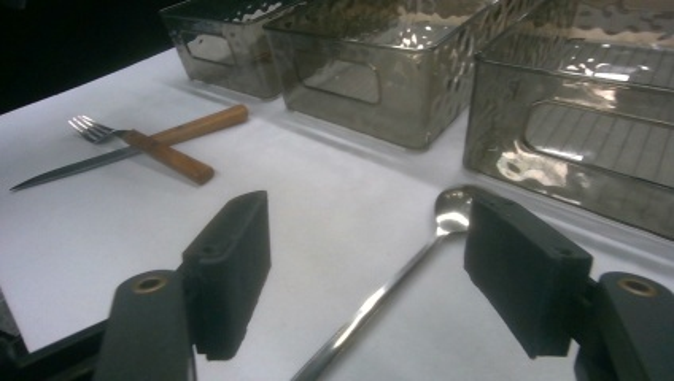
depth gap point [377, 142] vs point [601, 224] (cm) = 8.6
camera-nearest of point [236, 186] and point [264, 119] = point [236, 186]
point [377, 142] to point [601, 224] straight line (cm) = 15.3
point [328, 310] range from camera (cm) = 17.3
shallower of point [153, 91] and point [549, 127] = point [549, 127]
